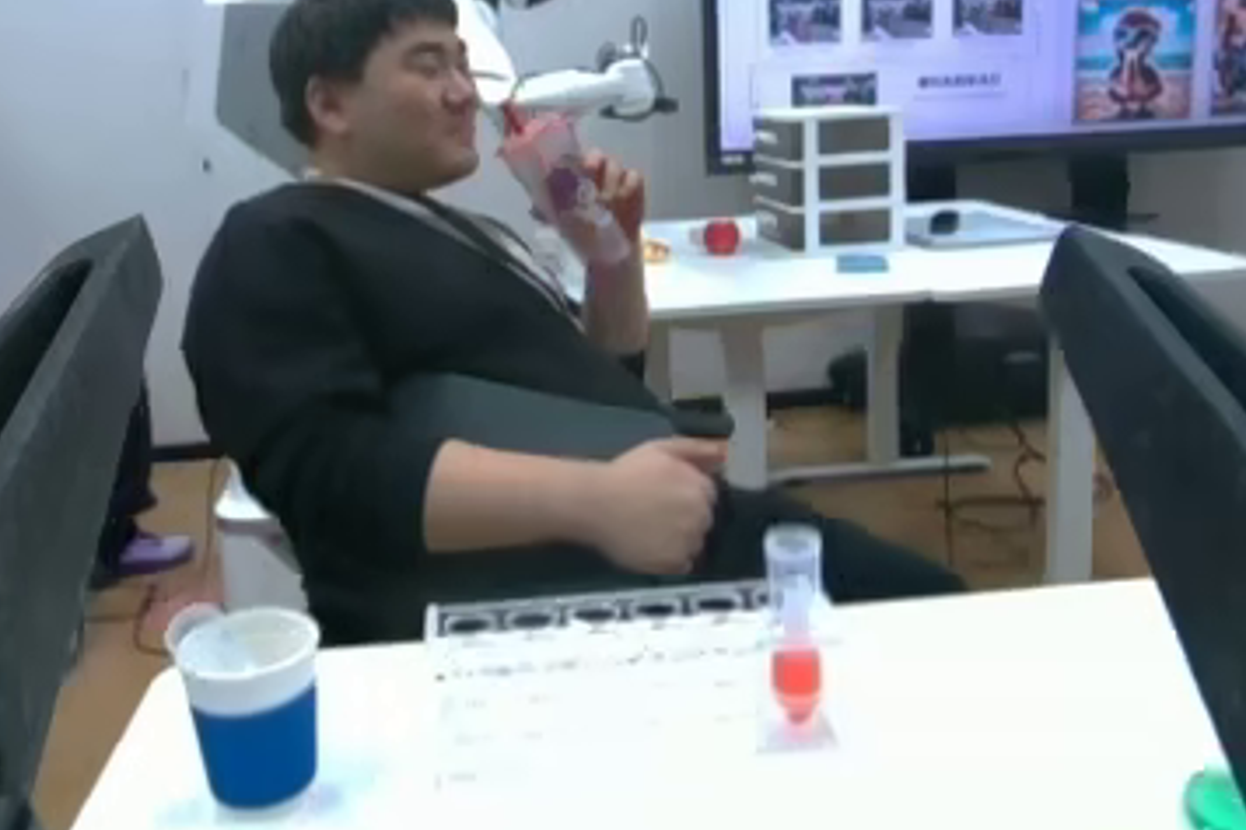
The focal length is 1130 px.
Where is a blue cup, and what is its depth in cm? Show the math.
Pixel: (239, 653)
Endpoints: (243, 614), (243, 807)
Apparent span = 807 - 614 = 193 px
Real span: about 9.9 cm
Distance from the camera = focal length * real span / apparent span = 1130 * 9.9 / 193 = 58.0 cm
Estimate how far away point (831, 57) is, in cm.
310.4
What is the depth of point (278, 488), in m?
0.978
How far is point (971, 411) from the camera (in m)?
3.373
